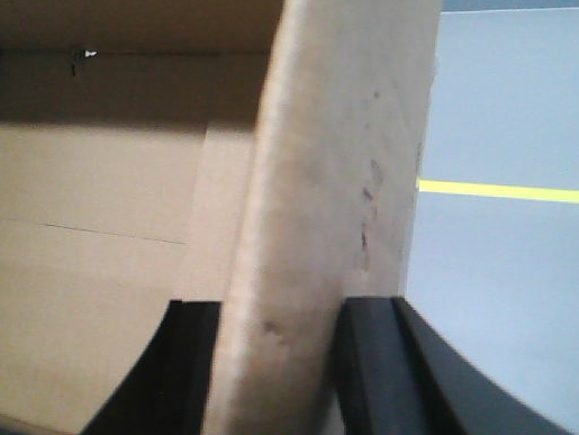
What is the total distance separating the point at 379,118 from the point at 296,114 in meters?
0.049

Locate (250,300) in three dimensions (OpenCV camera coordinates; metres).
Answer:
(-0.006, 0.012, 0.082)

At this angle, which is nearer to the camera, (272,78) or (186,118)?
(272,78)

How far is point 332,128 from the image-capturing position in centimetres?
9.9

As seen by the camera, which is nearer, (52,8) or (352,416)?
(352,416)

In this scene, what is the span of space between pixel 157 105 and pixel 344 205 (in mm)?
292

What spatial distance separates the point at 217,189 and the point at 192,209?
2.3cm

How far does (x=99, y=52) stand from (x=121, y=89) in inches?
1.14

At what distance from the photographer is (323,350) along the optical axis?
0.100 meters

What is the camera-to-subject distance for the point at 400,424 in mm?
79

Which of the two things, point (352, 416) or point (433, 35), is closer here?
point (352, 416)

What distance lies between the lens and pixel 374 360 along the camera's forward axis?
9.0 cm

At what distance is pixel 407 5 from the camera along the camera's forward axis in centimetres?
15.1

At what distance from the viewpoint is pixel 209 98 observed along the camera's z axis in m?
0.365

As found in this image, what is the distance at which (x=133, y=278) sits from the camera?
1.194 feet

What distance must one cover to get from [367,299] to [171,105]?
29.5 centimetres

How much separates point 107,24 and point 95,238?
14.1cm

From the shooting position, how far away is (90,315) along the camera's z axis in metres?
0.369

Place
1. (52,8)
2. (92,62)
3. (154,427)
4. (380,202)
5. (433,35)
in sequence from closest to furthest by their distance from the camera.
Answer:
1. (154,427)
2. (380,202)
3. (433,35)
4. (52,8)
5. (92,62)

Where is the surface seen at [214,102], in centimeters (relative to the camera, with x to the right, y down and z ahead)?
(-4.9, -7.5, 36.2)

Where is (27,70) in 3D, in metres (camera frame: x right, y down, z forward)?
(-0.198, -0.112, 0.417)

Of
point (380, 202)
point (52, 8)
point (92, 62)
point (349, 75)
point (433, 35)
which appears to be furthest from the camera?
point (92, 62)

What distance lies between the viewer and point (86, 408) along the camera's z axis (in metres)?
0.359
